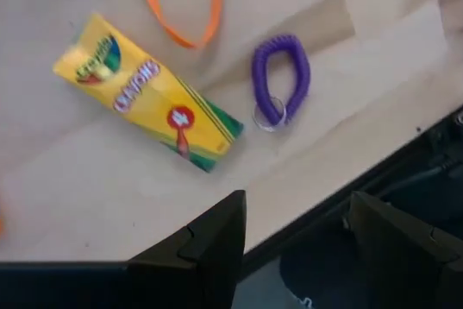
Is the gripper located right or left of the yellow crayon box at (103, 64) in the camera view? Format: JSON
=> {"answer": "right"}
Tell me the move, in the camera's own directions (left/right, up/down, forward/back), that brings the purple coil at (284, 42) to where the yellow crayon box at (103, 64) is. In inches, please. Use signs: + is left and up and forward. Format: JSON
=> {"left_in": 3.6, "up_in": -0.9, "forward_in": -1.3}
